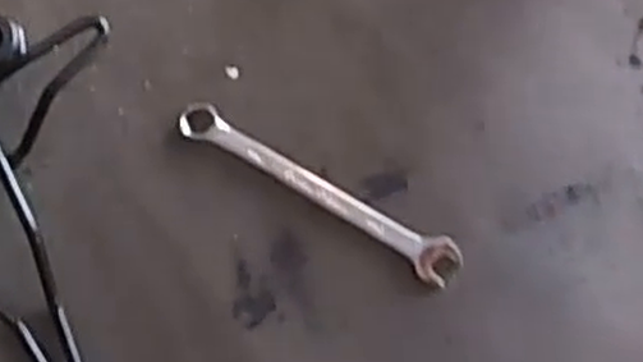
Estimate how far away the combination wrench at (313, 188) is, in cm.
52.1
